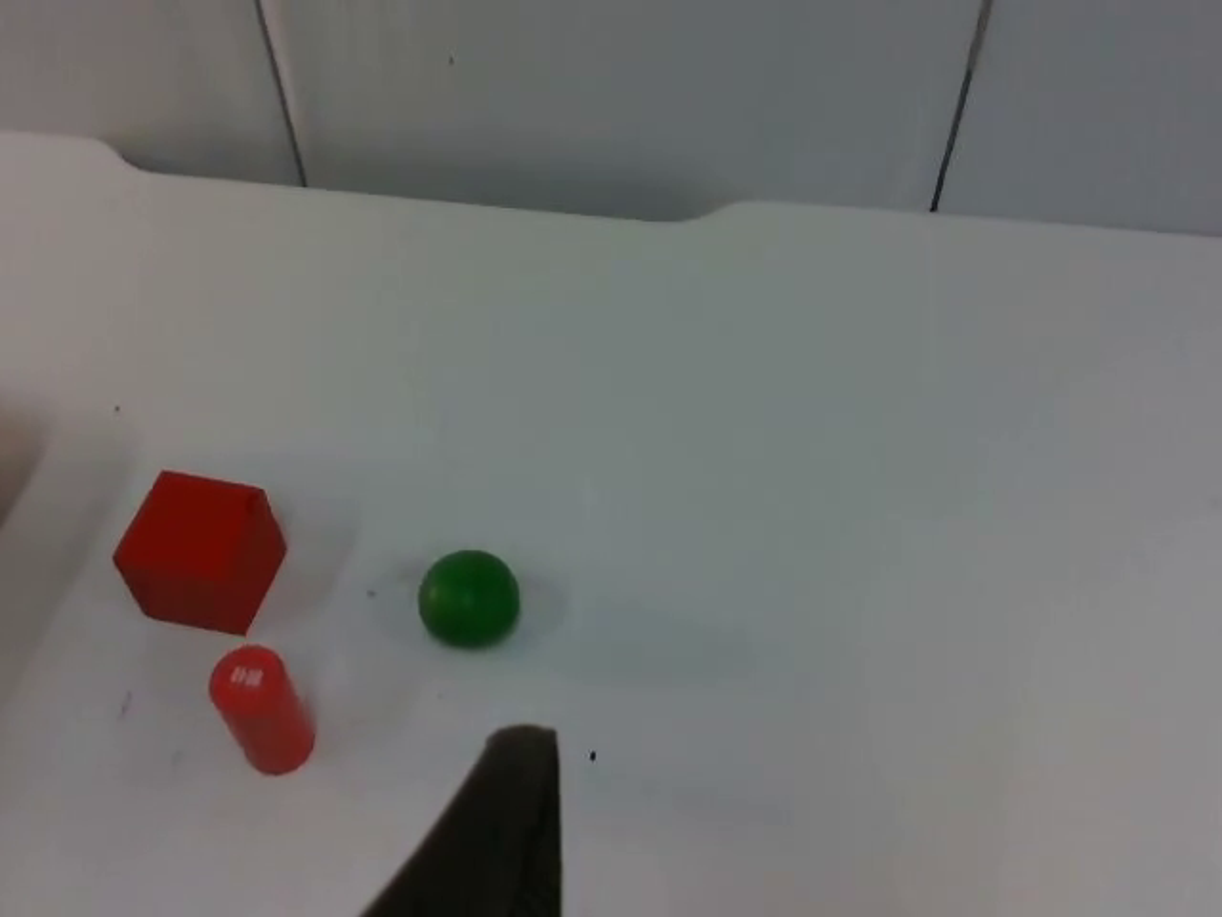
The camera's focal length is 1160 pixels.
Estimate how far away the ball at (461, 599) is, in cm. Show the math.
Real span ≈ 4.5 cm
Edge pixels: (417, 599), (520, 599)
Span in pixels = 520 - 417 = 103 px
Distance from the camera = focal length · real span / span in pixels = 1160 · 4.5 / 103 = 50.7 cm
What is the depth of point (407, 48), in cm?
68.2
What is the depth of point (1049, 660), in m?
0.522
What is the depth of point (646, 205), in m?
0.750
